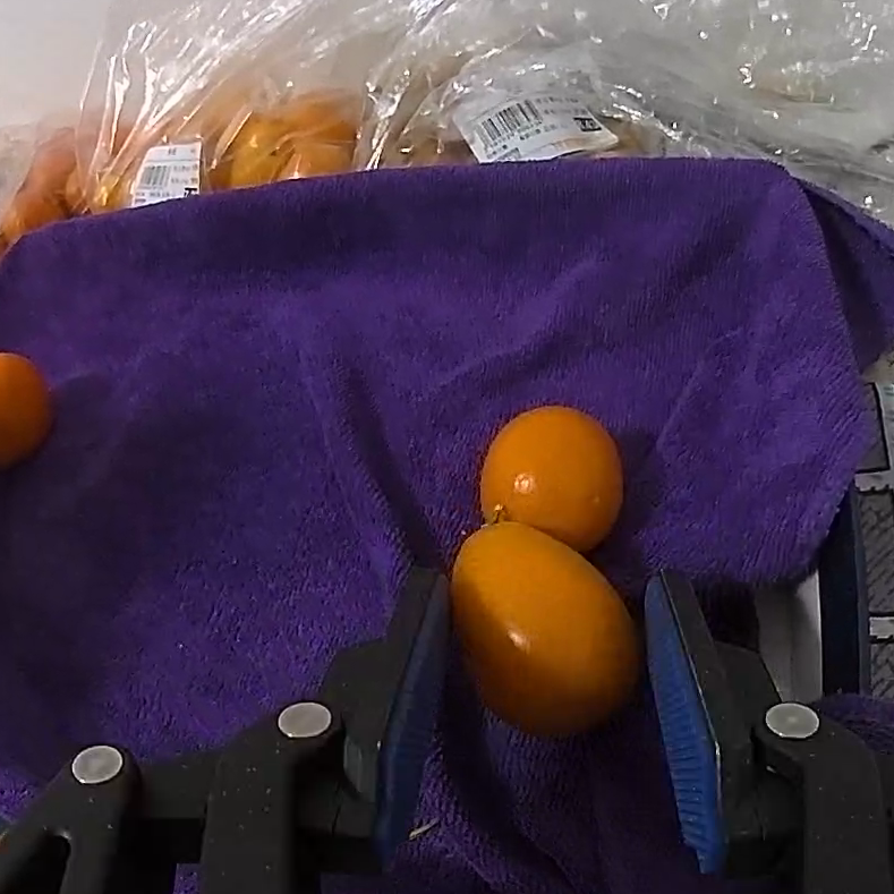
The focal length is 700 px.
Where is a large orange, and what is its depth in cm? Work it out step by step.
Location: (548, 465)
Endpoints: (487, 450), (622, 495)
Span in the image = √((622 - 487)² + (495 - 450)²) = 142 px
Actual span ≈ 2.9 cm
Distance from the camera = focal length · actual span / span in the image = 700 · 2.9 / 142 = 14.3 cm
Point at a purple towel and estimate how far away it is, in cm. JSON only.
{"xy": [284, 379], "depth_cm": 20.5}
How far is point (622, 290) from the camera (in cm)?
19.5
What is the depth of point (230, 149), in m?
0.274
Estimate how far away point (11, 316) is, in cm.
23.6
